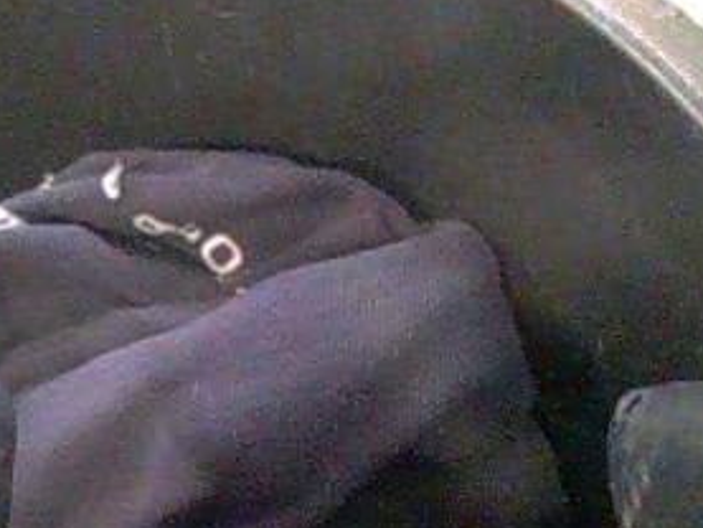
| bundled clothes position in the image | (242,394) |
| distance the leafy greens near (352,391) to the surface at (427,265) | leafy greens not found |
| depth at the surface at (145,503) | 0.156m |
